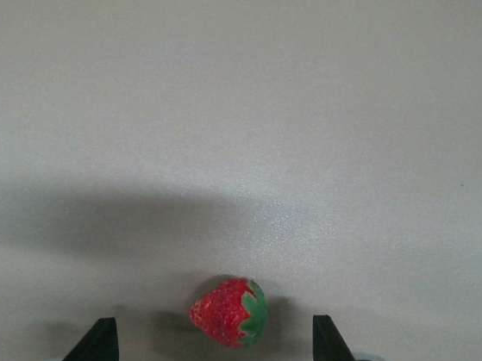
Compute the depth of the red strawberry at (231, 314) in camera coordinates. I need it in centimetres.
15.2cm
How far should the jaws open to grab the red strawberry at (231, 314) in centimetres?
3.3cm
